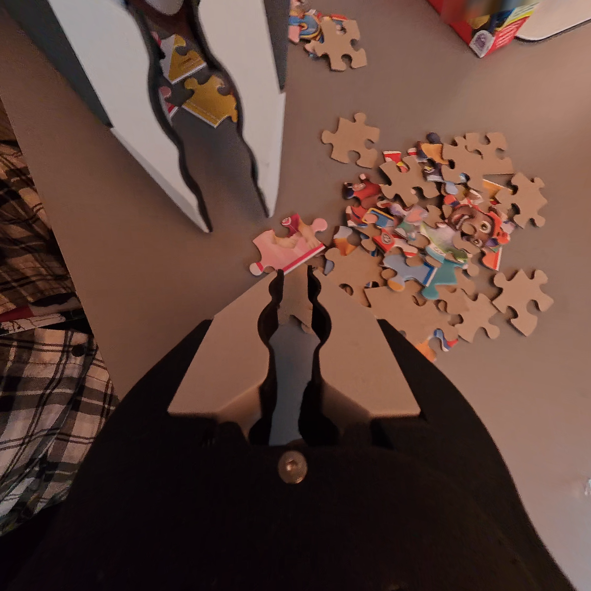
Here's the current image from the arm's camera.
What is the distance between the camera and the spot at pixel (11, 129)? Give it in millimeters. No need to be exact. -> 541mm.
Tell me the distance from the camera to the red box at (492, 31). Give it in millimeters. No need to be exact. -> 207mm.
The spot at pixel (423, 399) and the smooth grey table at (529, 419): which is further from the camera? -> The smooth grey table at (529, 419).
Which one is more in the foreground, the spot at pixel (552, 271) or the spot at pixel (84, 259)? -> The spot at pixel (84, 259).
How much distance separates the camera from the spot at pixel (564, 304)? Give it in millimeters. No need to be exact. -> 182mm.
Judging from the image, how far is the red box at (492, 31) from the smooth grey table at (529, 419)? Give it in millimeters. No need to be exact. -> 305mm.
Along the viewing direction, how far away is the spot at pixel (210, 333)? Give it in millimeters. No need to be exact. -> 87mm.
